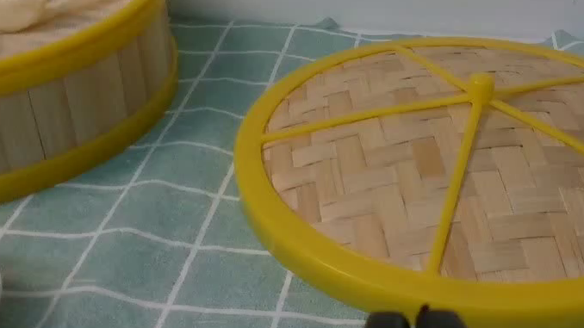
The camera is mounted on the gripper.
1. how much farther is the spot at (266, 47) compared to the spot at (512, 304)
0.240 m.
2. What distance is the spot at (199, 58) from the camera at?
0.539 m.
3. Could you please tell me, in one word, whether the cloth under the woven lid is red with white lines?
Green
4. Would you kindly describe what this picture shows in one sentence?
A bamboo steamer basket with yellow rims sits at the left, and its round woven lid with a yellow frame lies on a green cloth with a white grid pattern.
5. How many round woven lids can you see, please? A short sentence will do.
There is one round woven lid.
